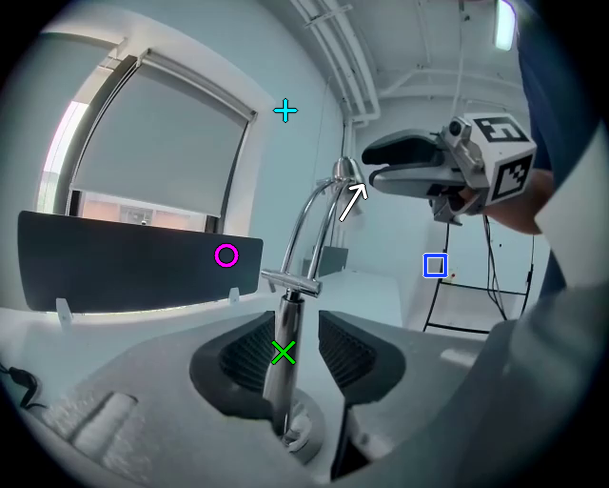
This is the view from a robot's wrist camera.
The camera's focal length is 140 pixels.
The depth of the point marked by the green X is 101 millimetres.
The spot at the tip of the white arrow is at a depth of 211 millimetres.
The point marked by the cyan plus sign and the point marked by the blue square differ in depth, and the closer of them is the point marked by the cyan plus sign.
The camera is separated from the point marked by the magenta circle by 464 millimetres.
